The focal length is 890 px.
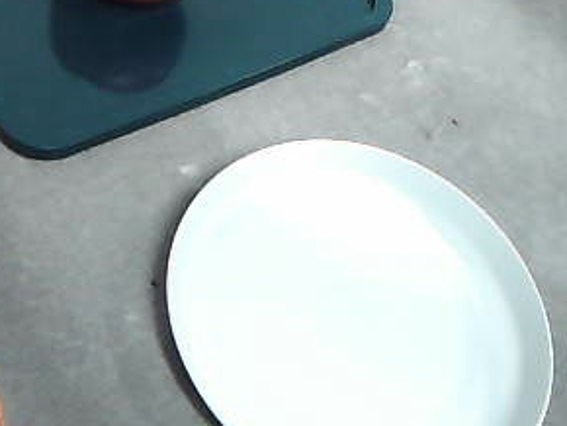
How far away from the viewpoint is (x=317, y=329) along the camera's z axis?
42.2cm

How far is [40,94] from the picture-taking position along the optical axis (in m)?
0.454

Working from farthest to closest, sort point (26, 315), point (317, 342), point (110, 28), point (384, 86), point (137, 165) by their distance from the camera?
point (384, 86) → point (110, 28) → point (137, 165) → point (317, 342) → point (26, 315)

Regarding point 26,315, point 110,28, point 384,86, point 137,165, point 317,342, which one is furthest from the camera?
point 384,86

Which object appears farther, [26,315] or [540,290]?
[540,290]

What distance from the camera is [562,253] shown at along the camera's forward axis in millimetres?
495

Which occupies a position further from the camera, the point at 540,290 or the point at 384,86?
the point at 384,86

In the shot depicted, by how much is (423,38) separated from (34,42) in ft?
0.810

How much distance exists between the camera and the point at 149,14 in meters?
0.513

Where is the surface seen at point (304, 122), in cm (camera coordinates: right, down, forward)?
(1.2, -5.2, 50.0)

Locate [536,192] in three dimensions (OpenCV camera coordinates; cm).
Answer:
(14.6, -1.2, 51.7)

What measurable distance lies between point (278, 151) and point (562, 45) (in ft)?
0.839

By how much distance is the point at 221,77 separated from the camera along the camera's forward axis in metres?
0.497

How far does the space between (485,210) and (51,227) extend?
0.236 meters

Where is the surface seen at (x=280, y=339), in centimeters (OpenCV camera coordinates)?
(-0.1, 5.8, 41.2)

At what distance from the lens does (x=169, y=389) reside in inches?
15.27

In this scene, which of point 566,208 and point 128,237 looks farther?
point 566,208

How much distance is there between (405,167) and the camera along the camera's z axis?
474 millimetres

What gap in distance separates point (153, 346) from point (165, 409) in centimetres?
2.9

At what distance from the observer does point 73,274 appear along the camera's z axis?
0.406m

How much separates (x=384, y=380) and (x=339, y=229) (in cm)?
8.2

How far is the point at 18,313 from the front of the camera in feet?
1.274

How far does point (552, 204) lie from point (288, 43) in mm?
180
